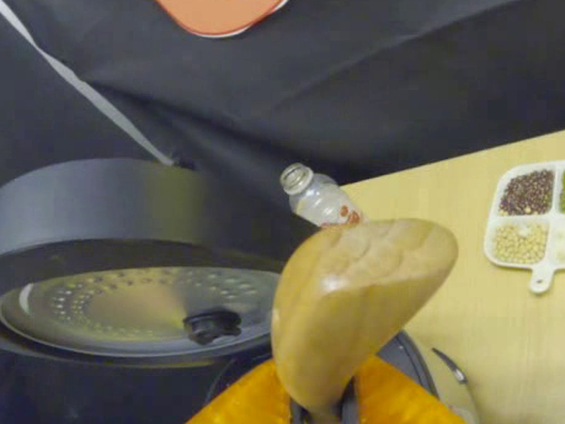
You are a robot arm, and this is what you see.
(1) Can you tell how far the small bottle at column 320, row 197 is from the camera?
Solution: Approx. 45.3 cm
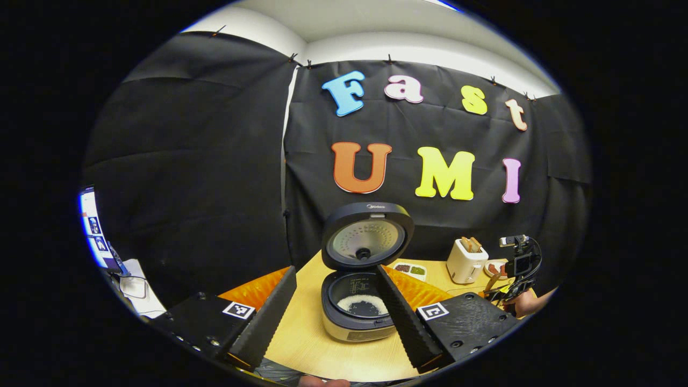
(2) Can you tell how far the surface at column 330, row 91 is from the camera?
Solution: Approx. 85.4 cm
